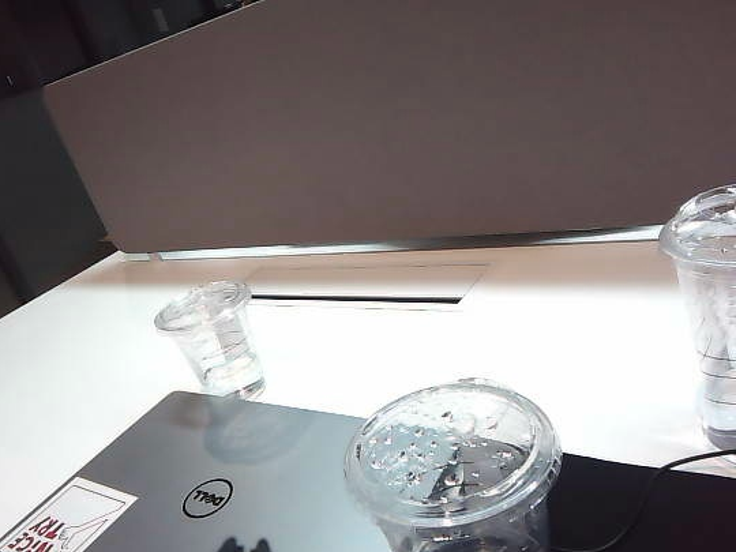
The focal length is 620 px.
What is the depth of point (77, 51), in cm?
345.6
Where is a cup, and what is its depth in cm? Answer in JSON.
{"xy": [453, 466], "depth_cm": 26.8}
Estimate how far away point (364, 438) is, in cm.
30.2
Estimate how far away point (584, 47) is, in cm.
57.3
